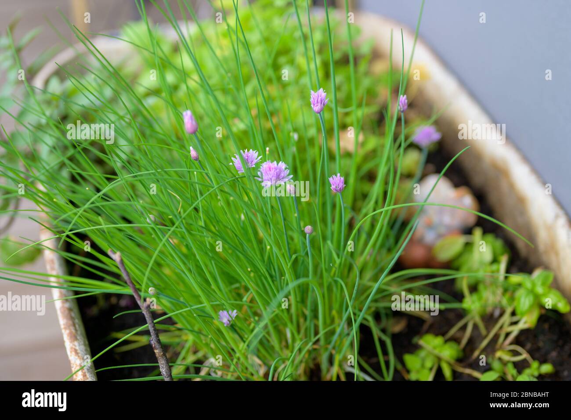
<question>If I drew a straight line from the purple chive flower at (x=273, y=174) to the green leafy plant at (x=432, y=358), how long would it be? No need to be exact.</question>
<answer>14 inches</answer>
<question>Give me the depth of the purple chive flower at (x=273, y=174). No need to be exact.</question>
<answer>22 inches</answer>
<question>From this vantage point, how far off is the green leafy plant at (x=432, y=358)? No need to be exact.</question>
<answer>31 inches</answer>
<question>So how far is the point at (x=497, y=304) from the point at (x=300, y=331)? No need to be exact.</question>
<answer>9 inches</answer>
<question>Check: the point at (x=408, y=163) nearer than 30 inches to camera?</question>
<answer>nope</answer>
